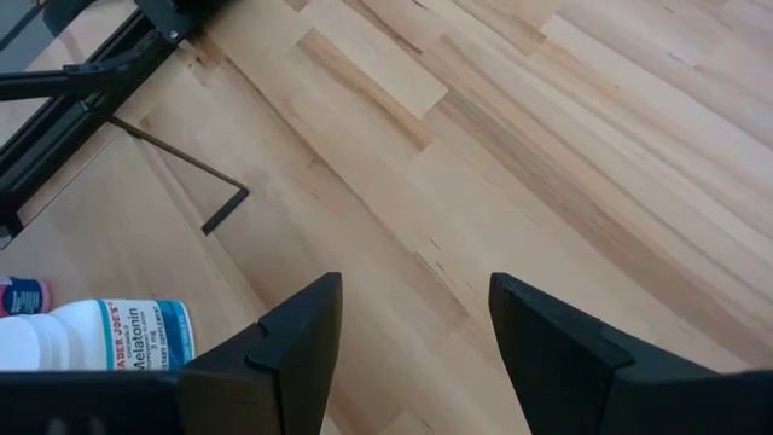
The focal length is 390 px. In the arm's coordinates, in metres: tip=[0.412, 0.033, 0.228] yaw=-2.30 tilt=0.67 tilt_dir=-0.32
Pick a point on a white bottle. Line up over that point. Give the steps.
White bottle: at (100, 334)
Going straight down, the gripper lands at: (481, 309)
Offset right in the picture ~ -0.152 m
Offset up in the picture ~ -0.016 m
Picture right, in the arm's axes = (cos(yaw), sin(yaw)) = (cos(-2.30), sin(-2.30)) = (-0.666, -0.746)
Picture up, in the arm's axes = (-sin(yaw), cos(yaw)) = (0.746, -0.666)
Move = offset right * picture right + offset up * picture up = -0.152 * (-0.666, -0.746) + (-0.016) * (0.746, -0.666) = (0.089, 0.124) m
Target = tip + move = (0.412, 0.033) + (0.089, 0.124) = (0.501, 0.157) m
Length of the move = sqrt(0.089**2 + 0.124**2) = 0.153 m
Lined up before the move (within 0.02 m)? 0.153 >= 0.02, so no
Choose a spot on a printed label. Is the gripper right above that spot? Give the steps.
Printed label: at (149, 338)
Going straight down, the gripper lands at: (481, 309)
Offset right in the picture ~ -0.149 m
Offset up in the picture ~ -0.019 m
Picture right, in the arm's axes = (cos(yaw), sin(yaw)) = (cos(-2.30), sin(-2.30)) = (-0.666, -0.746)
Picture up, in the arm's axes = (-sin(yaw), cos(yaw)) = (0.746, -0.666)
Move = offset right * picture right + offset up * picture up = -0.149 * (-0.666, -0.746) + (-0.019) * (0.746, -0.666) = (0.085, 0.124) m
Target = tip + move = (0.412, 0.033) + (0.085, 0.124) = (0.497, 0.157) m
Length of the move = sqrt(0.085**2 + 0.124**2) = 0.150 m
Lined up (within 0.02 m)? 0.150 >= 0.02, so no
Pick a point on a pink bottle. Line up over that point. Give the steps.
Pink bottle: at (25, 291)
Going straight down, the gripper lands at: (481, 309)
Offset right in the picture ~ -0.272 m
Offset up in the picture ~ 0.007 m
Picture right, in the arm's axes = (cos(yaw), sin(yaw)) = (cos(-2.30), sin(-2.30)) = (-0.666, -0.746)
Picture up, in the arm's axes = (-sin(yaw), cos(yaw)) = (0.746, -0.666)
Move = offset right * picture right + offset up * picture up = -0.272 * (-0.666, -0.746) + 0.007 * (0.746, -0.666) = (0.186, 0.198) m
Target = tip + move = (0.412, 0.033) + (0.186, 0.198) = (0.598, 0.231) m
Length of the move = sqrt(0.186**2 + 0.198**2) = 0.272 m
Lined up before the move (within 0.02 m)? 0.272 >= 0.02, so no
